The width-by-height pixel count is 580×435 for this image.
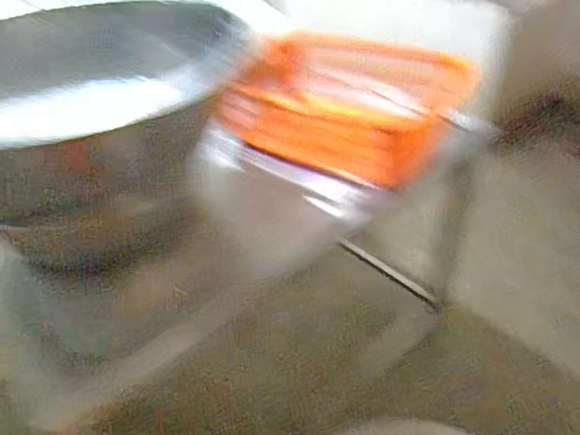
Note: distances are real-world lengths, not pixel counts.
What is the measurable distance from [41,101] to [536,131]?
7.589 feet

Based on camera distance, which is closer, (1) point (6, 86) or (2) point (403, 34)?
(1) point (6, 86)

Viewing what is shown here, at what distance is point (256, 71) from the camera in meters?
1.150

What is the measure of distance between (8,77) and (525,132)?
2398 mm

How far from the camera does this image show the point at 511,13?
6.010 ft

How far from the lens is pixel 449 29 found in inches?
83.12

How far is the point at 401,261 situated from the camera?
1.634 metres

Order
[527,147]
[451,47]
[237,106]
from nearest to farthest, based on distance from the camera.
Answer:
[237,106]
[451,47]
[527,147]

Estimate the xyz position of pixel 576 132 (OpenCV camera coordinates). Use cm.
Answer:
(136.4, -40.5, 222.9)

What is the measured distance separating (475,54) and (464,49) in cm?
5.9

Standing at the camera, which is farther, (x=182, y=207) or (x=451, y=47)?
(x=451, y=47)

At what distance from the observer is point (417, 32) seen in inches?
87.77

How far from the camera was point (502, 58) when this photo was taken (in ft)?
6.443

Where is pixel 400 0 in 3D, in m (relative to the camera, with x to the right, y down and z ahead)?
(0.522, -1.025, 2.212)

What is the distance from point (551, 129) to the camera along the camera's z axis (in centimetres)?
232.5

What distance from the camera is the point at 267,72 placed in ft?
3.773

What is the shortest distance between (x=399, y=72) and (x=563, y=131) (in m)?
1.544

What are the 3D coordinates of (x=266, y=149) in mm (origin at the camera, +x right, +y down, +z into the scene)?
(-51, -148, 1019)

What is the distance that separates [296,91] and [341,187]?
34.4 centimetres

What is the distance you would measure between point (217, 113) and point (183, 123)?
78 millimetres

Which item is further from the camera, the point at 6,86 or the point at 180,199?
the point at 180,199

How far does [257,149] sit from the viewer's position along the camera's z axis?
1.030 meters

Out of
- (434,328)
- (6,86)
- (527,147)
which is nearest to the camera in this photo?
(6,86)
